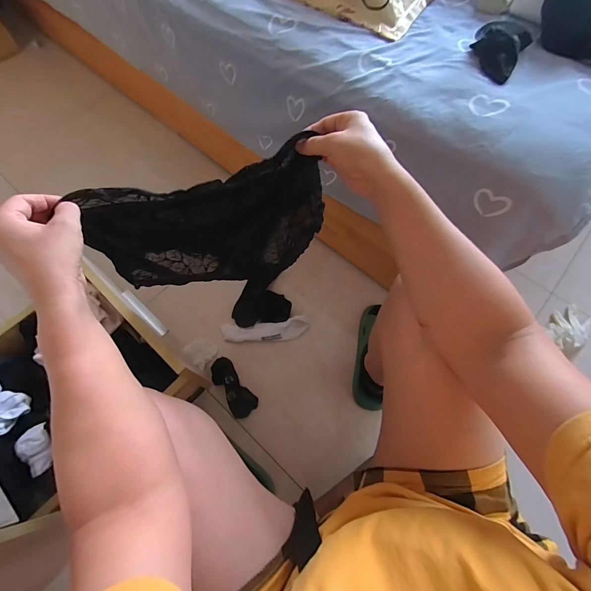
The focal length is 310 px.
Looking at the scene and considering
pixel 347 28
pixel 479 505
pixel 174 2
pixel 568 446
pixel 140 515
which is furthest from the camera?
pixel 174 2

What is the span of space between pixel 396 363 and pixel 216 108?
0.734 meters

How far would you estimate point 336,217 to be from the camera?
80.5 cm

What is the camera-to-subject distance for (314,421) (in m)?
0.776

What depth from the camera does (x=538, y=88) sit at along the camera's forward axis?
448mm

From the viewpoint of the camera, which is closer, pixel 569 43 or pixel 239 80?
pixel 569 43

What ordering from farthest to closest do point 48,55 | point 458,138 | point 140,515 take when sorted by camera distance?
1. point 48,55
2. point 458,138
3. point 140,515

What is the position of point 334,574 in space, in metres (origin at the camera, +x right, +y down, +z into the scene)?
(0.031, 0.219, 0.245)

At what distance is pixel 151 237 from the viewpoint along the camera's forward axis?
0.439 meters

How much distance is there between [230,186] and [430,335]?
0.294 metres

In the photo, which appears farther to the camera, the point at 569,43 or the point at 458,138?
the point at 569,43

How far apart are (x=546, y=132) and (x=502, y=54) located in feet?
0.532

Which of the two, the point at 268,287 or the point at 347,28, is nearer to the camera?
the point at 347,28

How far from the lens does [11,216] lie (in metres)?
0.284

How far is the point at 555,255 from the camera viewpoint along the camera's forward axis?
0.891m

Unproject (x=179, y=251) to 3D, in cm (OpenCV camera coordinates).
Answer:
(-18.0, -6.9, 48.2)

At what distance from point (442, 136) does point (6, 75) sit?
154.2cm

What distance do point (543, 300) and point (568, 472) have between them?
80.1cm

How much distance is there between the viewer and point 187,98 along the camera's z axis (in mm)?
843

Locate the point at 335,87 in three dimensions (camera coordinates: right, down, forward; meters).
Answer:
(0.065, -0.339, 0.506)

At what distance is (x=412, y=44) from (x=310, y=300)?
0.568 m

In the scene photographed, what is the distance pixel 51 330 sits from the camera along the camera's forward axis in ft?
0.878

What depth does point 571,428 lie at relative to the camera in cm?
21.5
